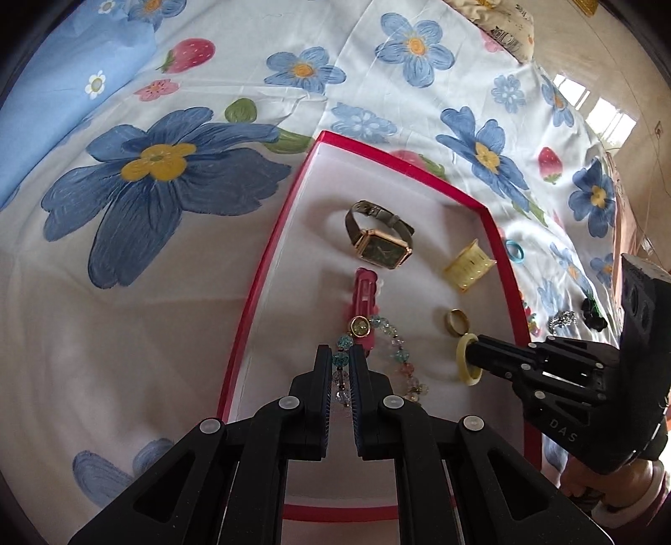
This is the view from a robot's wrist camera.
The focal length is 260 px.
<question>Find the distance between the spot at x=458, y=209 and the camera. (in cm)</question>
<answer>27.4 centimetres</answer>
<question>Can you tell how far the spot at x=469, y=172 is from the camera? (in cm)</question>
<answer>39.3 centimetres</answer>
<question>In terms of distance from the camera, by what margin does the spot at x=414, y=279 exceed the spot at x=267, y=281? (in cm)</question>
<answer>4.5 centimetres</answer>
